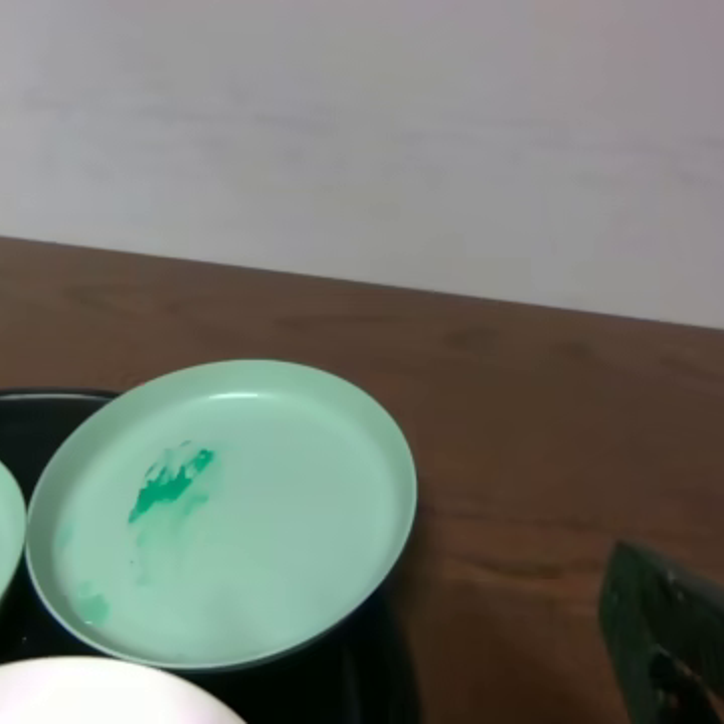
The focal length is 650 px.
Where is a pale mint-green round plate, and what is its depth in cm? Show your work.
Location: (222, 509)
Edges: (29, 514), (413, 514)
Size in pixels = 413 - 29 = 384 px
True size ≈ 17.7 cm
Distance = focal length * true size / size in pixels = 650 * 17.7 / 384 = 30.0 cm
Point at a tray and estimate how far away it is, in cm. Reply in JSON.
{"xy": [342, 682], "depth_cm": 25.4}
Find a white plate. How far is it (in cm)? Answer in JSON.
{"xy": [69, 690], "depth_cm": 23.5}
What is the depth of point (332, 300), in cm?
52.6
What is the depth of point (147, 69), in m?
0.537
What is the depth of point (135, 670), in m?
0.236
